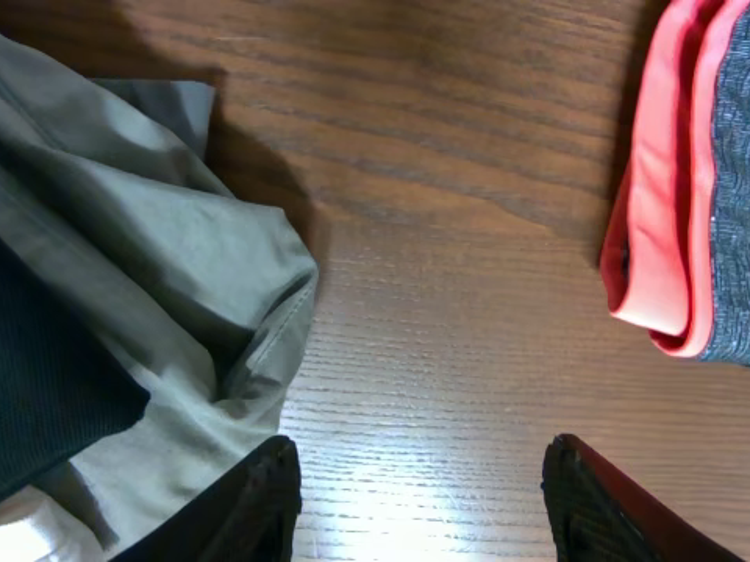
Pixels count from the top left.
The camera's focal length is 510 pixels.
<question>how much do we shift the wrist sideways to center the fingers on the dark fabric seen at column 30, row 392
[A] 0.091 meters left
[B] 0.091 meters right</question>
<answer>[A]</answer>
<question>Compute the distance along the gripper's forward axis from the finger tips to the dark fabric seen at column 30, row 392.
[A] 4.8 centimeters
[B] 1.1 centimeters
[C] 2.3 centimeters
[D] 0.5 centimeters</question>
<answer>[C]</answer>
